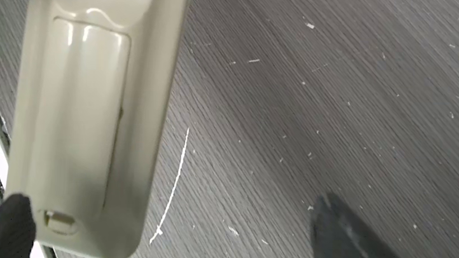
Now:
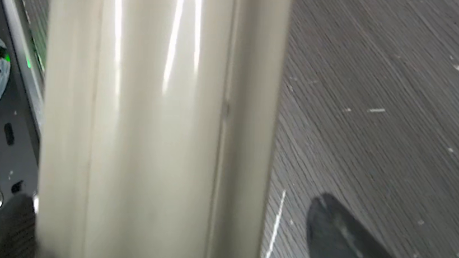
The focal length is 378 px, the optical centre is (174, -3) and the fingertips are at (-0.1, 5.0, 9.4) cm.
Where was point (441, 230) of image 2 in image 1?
[297, 140]
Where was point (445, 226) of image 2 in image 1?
[300, 137]
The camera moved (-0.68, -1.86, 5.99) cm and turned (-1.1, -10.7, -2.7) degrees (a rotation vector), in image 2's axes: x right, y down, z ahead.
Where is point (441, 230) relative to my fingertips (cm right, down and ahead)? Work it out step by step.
In image 1: (297, 140)
Lens distortion: small
Corrected for the turn = (297, 140) rotated by (1.1, 10.7, 2.7) degrees = (372, 151)
Shift in y = 151 - 230 = -79 px
Pixels from centre = 151 - (-3) = 154 px
Depth = (focal length * move down - pixels from centre * move ahead) / shift = (378 * (-1.86) - 154 * 5.99) / (-79) = (-703.08 - 922.46) / (-79) = -1625.54 / (-79) = 20.6 cm
Right of the camera ≈ 14.7 cm
Down from the camera ≈ 12.0 cm
From the fingertips = (right, down, depth) - fingertips = (14.7, 12.0, 20.6) - (-0.1, 5.0, 9.4) = (14.8, 7.0, 11.2) cm
Would closing now pinch that exact spot? no
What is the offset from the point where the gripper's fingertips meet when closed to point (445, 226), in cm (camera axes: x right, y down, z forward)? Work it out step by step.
In image 1: (300, 137)
Lens distortion: small
Corrected for the turn = (300, 137) rotated by (1.1, 10.7, 2.7) degrees = (376, 148)
Shift in y = 148 - 226 = -78 px
Pixels from centre = 148 - (-3) = 151 px
Depth = (focal length * move down - pixels from centre * move ahead) / shift = (378 * (-1.86) - 151 * 5.99) / (-78) = (-703.08 - 904.49) / (-78) = -1607.57 / (-78) = 20.6 cm
Right of the camera ≈ 14.9 cm
Down from the camera ≈ 11.7 cm
From the fingertips = (right, down, depth) - fingertips = (14.9, 11.7, 20.6) - (-0.1, 5.0, 9.4) = (15.0, 6.7, 11.2) cm
Would closing now pinch that exact spot? no
